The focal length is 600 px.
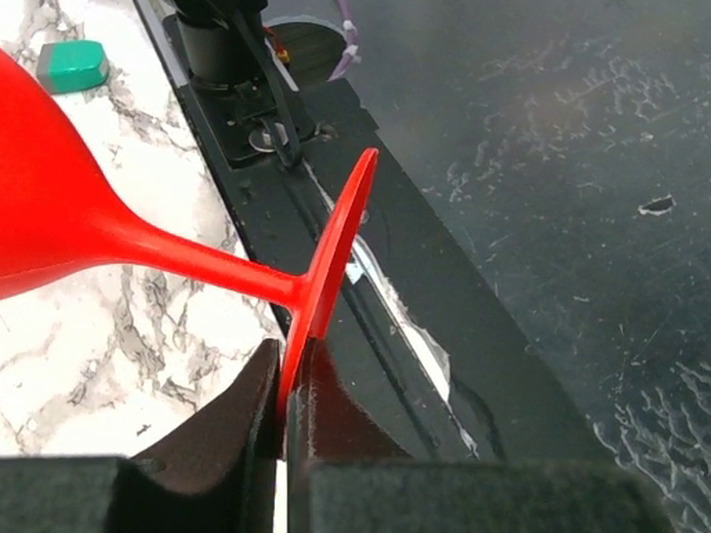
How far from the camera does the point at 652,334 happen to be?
35.6 cm

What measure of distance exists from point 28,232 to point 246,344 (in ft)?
0.74

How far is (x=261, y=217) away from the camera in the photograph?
0.41 metres

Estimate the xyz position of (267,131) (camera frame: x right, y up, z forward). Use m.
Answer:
(-0.066, 0.100, 0.443)

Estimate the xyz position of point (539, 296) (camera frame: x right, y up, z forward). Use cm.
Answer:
(11.1, -1.8, 37.1)

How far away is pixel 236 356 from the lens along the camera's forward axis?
34.8 centimetres

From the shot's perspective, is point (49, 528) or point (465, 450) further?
point (465, 450)

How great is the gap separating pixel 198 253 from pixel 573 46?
0.46m

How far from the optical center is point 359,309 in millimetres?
366

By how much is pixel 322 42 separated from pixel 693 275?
338 millimetres

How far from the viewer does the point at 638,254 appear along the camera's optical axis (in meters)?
0.39

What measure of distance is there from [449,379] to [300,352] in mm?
223

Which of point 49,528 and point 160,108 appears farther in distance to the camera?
point 160,108

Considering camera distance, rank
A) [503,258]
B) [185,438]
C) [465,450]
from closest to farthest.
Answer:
[185,438], [465,450], [503,258]

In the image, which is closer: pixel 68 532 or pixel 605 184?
pixel 68 532

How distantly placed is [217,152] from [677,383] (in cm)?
33.5

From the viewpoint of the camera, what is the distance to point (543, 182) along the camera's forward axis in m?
0.42

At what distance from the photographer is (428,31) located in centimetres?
52.0

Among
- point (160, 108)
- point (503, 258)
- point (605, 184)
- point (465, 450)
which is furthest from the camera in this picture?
point (160, 108)

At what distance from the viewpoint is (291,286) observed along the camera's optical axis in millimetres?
143

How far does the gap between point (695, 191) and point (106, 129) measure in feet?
1.42

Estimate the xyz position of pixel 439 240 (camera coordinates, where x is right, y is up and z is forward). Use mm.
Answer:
(54, 16, 393)

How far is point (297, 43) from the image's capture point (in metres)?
0.52
